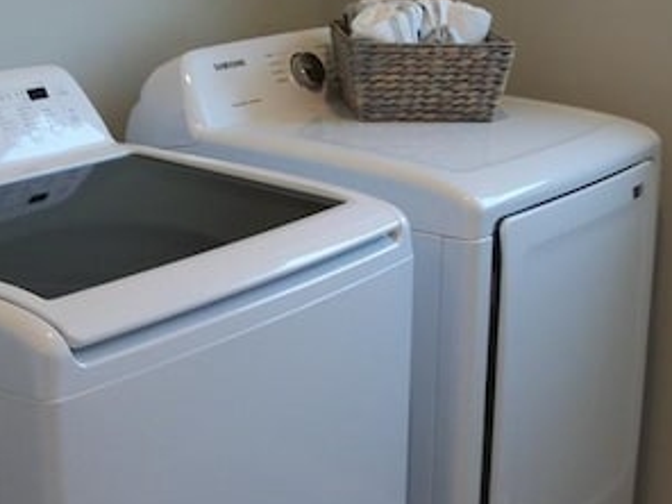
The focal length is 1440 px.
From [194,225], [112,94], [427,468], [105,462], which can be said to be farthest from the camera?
[112,94]

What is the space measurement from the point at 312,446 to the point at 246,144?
2.07 ft

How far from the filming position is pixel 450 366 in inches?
80.6

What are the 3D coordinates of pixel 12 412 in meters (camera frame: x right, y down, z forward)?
(-0.32, 0.16, 1.41)

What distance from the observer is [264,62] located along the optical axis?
2.43 meters

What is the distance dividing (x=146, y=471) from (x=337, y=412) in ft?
1.13

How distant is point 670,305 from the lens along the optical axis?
2663mm

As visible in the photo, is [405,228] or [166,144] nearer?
[405,228]

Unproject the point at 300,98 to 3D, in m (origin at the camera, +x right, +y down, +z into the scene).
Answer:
(-0.06, -0.26, 2.46)

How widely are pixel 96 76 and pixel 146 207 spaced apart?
0.65m

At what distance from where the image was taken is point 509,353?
2.12 metres

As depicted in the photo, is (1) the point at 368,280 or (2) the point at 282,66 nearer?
(1) the point at 368,280

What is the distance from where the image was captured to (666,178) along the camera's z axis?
2.62 meters

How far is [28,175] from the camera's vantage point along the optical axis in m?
1.99

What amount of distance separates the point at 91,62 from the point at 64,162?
1.41 ft

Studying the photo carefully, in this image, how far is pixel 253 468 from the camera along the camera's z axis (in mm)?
1650

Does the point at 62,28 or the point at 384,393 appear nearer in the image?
the point at 384,393

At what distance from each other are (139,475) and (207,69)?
99 centimetres

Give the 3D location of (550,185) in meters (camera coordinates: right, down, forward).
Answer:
(0.31, -0.10, 2.11)

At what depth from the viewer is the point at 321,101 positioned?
2489mm

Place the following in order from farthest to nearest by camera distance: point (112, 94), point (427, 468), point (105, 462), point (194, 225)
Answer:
point (112, 94), point (427, 468), point (194, 225), point (105, 462)

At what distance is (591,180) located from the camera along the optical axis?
2.23 meters

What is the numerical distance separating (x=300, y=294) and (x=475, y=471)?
576 mm
